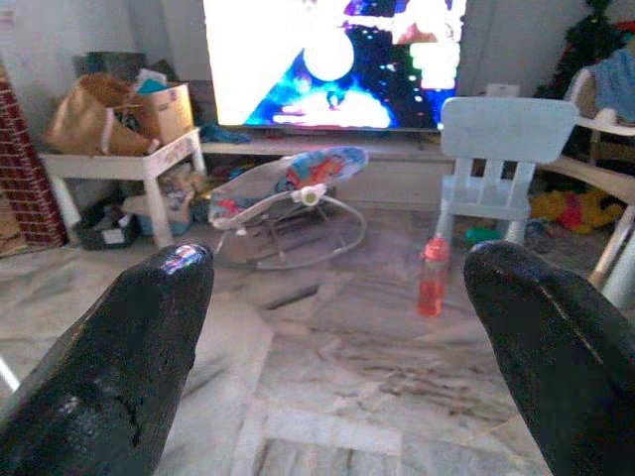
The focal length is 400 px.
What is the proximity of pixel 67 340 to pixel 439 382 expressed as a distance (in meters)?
1.13

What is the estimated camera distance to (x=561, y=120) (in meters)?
1.17

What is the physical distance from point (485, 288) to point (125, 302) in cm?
7.5

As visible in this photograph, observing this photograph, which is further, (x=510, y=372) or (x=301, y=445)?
(x=301, y=445)

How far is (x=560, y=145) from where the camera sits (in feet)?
3.94

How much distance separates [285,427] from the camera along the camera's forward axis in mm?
973

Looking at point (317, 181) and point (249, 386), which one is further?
point (317, 181)

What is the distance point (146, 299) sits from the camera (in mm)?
70

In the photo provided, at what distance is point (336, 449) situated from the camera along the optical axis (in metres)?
0.92

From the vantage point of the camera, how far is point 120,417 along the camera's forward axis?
0.198 ft

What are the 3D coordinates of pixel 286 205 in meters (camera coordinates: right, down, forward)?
(-0.115, -0.127, 1.537)

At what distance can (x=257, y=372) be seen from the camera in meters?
1.12

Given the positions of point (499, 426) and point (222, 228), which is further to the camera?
point (222, 228)

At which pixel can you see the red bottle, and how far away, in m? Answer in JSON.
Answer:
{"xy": [430, 278], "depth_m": 1.241}

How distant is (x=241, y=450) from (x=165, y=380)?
983 millimetres

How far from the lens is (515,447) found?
908 mm

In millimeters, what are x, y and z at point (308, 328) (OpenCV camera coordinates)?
(-25, 287, 1271)

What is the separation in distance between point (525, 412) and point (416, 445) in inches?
38.19
